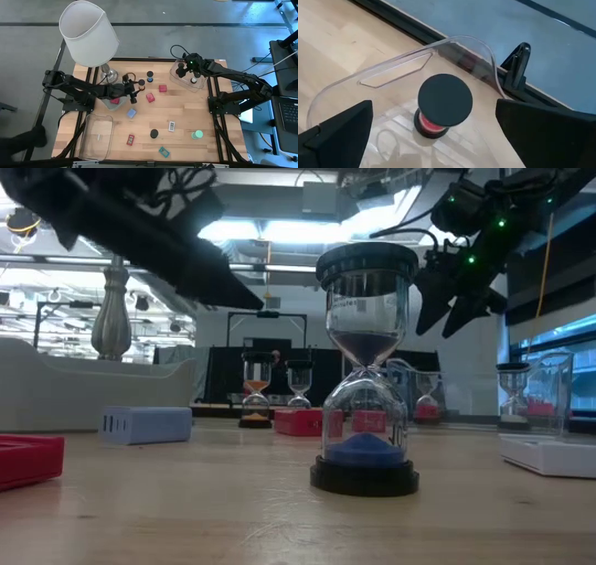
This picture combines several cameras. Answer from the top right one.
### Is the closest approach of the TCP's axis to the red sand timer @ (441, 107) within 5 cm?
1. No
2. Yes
2

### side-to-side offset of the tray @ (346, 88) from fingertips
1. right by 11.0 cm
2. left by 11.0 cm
2

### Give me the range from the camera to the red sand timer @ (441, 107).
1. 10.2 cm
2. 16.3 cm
2

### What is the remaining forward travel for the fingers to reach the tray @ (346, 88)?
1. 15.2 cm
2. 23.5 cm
1

